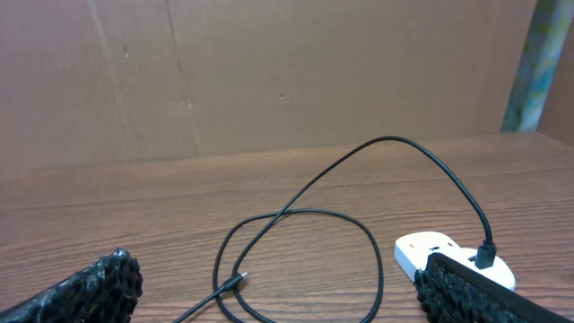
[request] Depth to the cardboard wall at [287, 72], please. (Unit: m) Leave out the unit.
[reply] 0.573
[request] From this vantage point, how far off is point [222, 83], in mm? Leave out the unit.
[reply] 581
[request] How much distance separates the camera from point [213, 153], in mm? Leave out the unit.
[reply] 643
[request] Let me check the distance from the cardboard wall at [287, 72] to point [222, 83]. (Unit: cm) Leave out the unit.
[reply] 13.1
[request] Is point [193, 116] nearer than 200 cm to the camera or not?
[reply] Yes
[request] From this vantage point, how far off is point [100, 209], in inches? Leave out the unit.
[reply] 18.7
